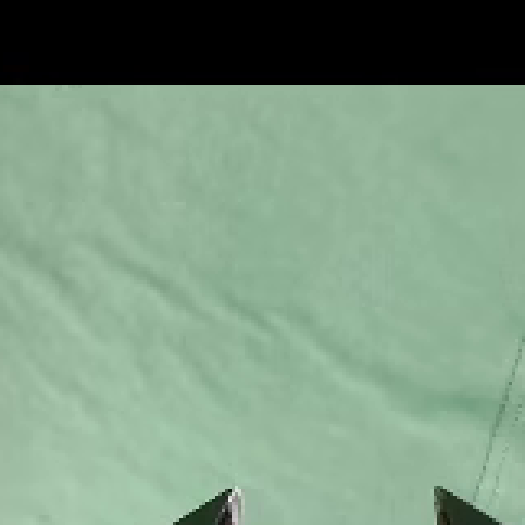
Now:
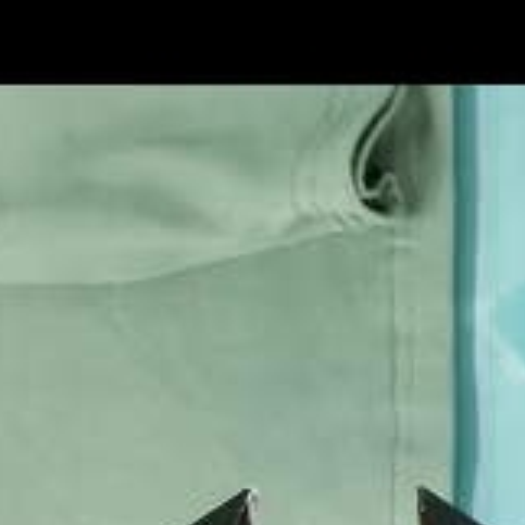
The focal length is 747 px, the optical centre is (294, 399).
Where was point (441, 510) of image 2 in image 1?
on the gripper
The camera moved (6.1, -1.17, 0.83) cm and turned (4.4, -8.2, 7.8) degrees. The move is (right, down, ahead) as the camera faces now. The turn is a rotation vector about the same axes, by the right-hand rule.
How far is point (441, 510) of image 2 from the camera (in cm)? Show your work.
In image 1: it moves with the camera, so can't triangulate
Depth ≈ 15.5 cm
